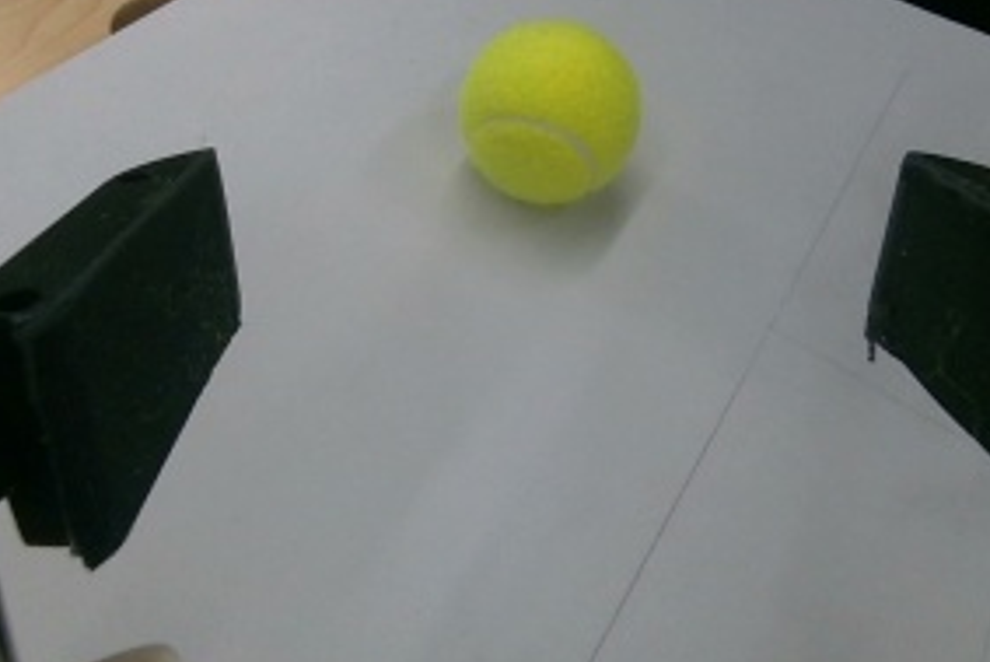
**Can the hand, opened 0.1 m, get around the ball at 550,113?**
Yes.

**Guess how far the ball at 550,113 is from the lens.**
~252 mm.

